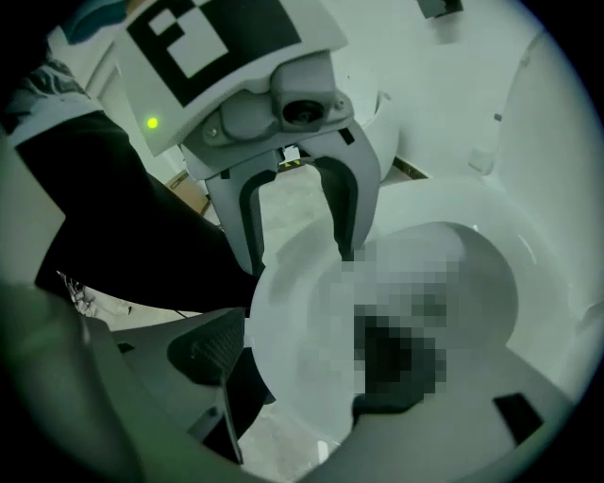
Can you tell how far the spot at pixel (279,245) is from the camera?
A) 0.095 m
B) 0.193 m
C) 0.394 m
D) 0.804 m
D
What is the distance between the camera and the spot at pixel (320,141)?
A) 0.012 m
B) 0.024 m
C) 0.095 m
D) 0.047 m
C
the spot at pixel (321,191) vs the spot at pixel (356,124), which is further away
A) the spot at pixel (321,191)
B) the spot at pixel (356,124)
A
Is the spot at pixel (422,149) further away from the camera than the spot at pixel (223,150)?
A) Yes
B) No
A
